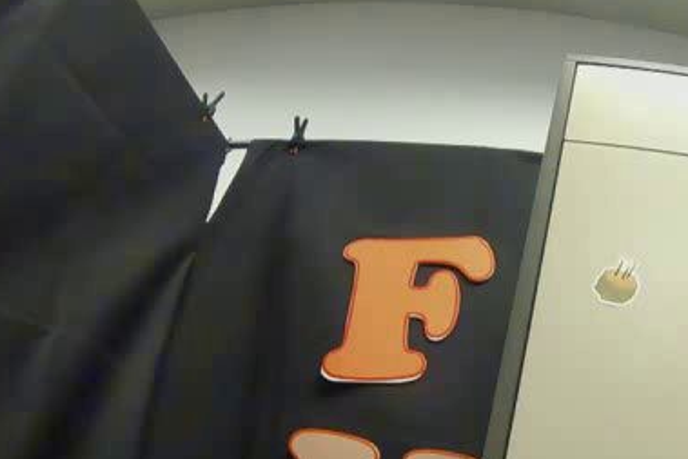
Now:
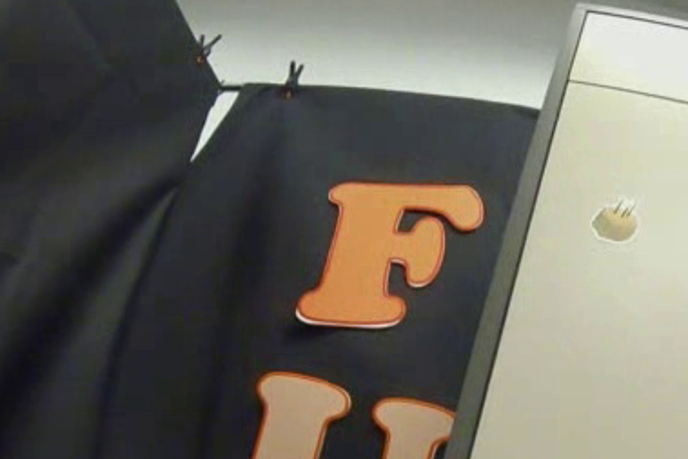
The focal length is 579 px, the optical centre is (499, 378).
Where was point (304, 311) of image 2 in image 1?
[328, 369]
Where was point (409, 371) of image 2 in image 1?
[434, 422]
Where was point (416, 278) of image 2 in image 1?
[434, 332]
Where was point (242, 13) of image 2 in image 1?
[242, 65]
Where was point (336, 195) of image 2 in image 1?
[351, 252]
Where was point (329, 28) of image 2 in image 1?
[330, 76]
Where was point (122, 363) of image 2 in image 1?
[156, 423]
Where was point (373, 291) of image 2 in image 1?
[393, 346]
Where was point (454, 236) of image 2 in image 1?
[468, 288]
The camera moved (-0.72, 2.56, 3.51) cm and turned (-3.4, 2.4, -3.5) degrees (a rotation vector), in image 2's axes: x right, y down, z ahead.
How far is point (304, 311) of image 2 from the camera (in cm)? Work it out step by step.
In image 1: (328, 369)
Lens distortion: too large to triangulate
Depth ≈ 87.6 cm
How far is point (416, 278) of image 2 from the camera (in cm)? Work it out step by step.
In image 1: (434, 332)
Lens distortion: too large to triangulate
Depth ≈ 88.4 cm
